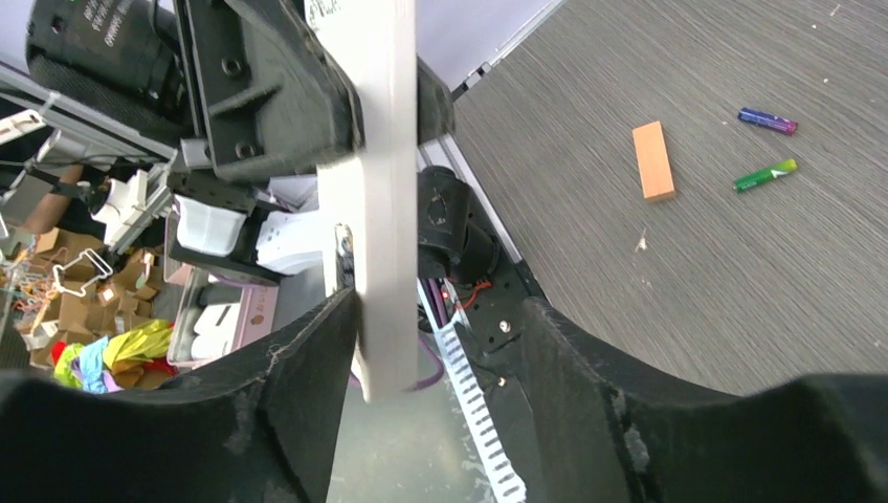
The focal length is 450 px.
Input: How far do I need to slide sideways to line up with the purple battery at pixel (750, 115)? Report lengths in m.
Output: For the purple battery at pixel (750, 115): 0.258 m right.
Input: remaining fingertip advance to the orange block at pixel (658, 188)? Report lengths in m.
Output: The orange block at pixel (658, 188) is 0.215 m ahead.
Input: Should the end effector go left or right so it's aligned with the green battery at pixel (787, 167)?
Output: Right, I think.
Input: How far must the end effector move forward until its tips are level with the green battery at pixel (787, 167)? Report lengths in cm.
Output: 19.2 cm.
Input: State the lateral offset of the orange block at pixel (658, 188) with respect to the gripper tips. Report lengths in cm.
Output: Probably 18.9 cm right.
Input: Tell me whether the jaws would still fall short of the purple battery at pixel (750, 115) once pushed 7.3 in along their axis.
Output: yep
